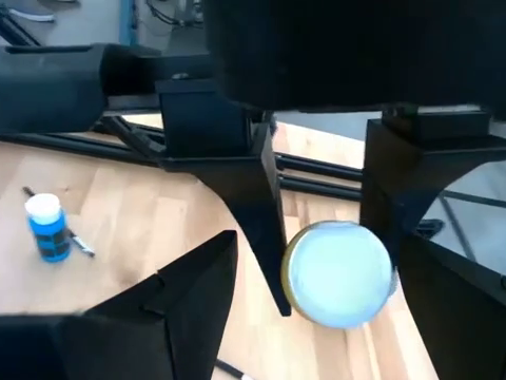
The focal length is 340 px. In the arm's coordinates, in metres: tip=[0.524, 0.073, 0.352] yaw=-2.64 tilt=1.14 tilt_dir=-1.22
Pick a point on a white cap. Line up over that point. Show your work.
White cap: pixel (42, 205)
Where the gripper would land: (290, 287)
Error right in the image ~ -0.197 m
Error up in the image ~ 0.167 m
Image right, in the arm's axes = (cos(yaw), sin(yaw)) = (cos(-2.64), sin(-2.64)) = (-0.877, -0.481)
Image up, in the arm's axes = (-sin(yaw), cos(yaw)) = (0.481, -0.877)
Move = error right * image right + error up * image up = -0.197 * (-0.877, -0.481) + 0.167 * (0.481, -0.877) = (0.253, -0.052) m
Target = tip + move = (0.524, 0.073) + (0.253, -0.052) = (0.777, 0.021) m
Length of the move = sqrt(0.253**2 + (-0.052)**2) = 0.258 m
Lined up before the move (within 0.02 m)? 0.258 >= 0.02, so no
